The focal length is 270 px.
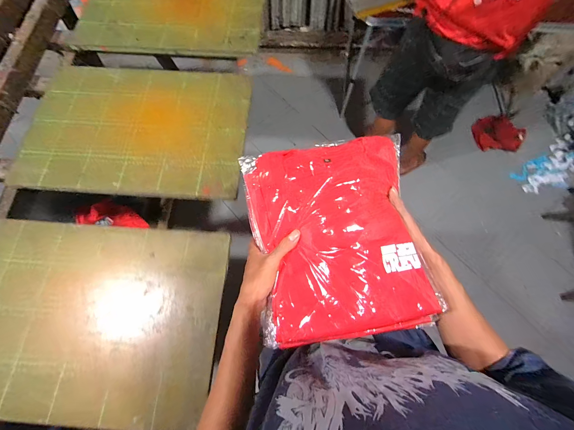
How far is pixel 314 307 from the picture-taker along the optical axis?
38.2 centimetres

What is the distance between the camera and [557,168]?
5.484 ft

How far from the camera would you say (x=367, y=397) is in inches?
9.77

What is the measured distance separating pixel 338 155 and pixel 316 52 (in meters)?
1.979

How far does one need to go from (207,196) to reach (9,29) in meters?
0.916

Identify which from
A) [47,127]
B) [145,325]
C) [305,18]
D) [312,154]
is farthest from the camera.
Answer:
[305,18]

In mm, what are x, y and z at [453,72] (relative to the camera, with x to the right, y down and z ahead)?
(678, -579, 1077)

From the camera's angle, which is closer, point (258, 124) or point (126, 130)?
point (126, 130)

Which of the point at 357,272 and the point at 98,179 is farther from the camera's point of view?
the point at 98,179

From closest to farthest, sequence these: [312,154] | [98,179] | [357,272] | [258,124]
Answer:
1. [357,272]
2. [312,154]
3. [98,179]
4. [258,124]

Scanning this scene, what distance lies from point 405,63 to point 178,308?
4.529ft

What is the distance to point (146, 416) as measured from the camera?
509 millimetres

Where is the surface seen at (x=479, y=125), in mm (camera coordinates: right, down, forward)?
(1241, -575, 1708)

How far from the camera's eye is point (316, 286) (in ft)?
1.285

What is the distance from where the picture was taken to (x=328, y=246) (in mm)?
405

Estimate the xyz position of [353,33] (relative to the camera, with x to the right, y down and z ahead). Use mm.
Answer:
(468, -1278, 1864)

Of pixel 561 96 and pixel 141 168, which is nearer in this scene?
pixel 141 168

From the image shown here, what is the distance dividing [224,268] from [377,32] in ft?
4.361

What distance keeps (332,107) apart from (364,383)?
182.7 cm

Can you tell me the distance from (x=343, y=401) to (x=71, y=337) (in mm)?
609

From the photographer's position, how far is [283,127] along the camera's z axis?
176.3 centimetres

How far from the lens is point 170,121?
753mm

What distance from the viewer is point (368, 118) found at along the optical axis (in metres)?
1.612
